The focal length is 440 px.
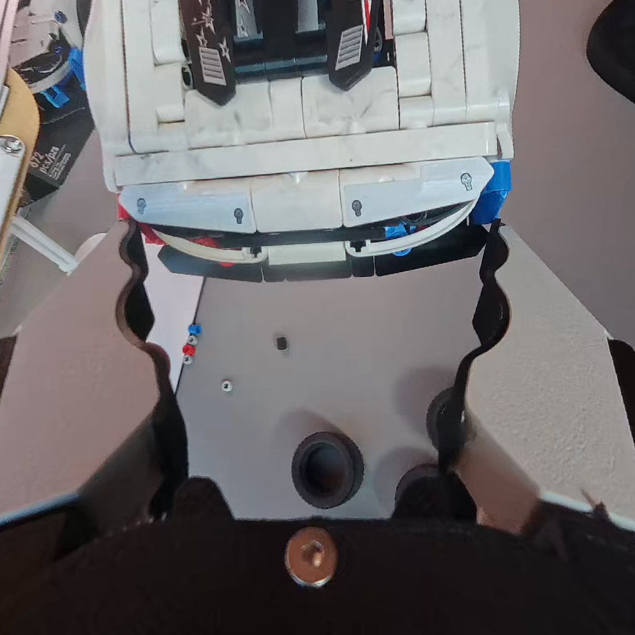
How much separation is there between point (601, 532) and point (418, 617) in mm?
28

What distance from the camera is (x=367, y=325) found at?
0.323 metres

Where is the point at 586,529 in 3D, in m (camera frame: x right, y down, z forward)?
(0.035, 0.026, 0.062)

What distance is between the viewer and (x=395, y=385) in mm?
306

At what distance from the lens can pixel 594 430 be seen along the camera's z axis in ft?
0.237

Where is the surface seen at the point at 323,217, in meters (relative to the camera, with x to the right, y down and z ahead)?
(0.002, -0.028, 0.116)

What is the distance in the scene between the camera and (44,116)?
450mm

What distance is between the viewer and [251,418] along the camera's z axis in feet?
1.116

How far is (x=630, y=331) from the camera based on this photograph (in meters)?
0.261

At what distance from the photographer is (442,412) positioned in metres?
0.273

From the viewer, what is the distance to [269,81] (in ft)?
0.349

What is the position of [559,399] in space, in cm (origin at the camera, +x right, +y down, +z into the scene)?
(4.0, 1.3, 7.7)

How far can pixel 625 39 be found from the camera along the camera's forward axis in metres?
0.276
